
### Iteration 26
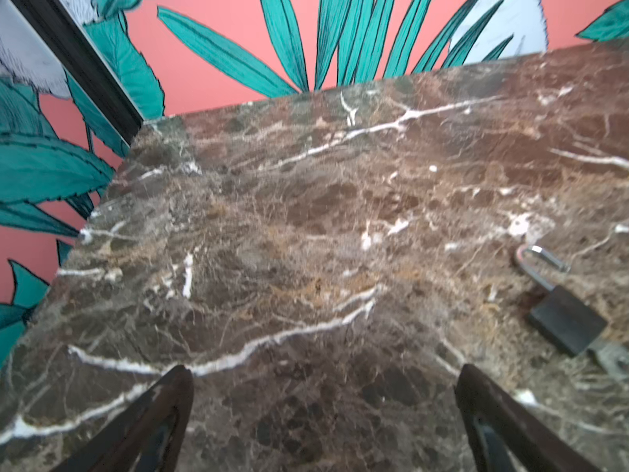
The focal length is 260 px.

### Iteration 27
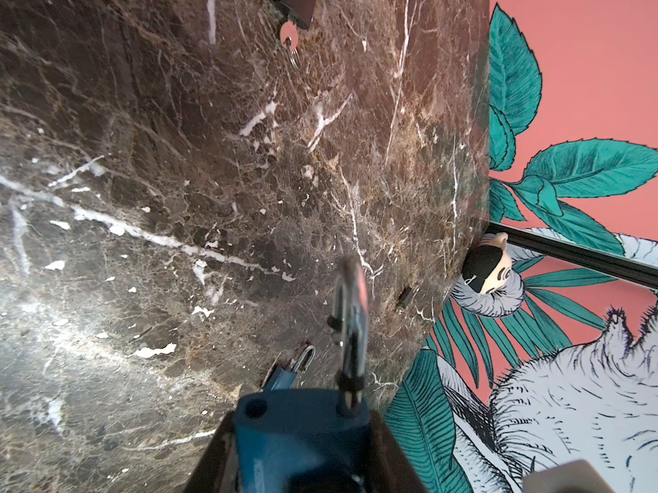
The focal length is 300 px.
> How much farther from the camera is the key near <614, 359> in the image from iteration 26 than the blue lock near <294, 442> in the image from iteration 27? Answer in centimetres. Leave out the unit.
6.4
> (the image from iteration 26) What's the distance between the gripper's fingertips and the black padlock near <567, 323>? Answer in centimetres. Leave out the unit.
15.0
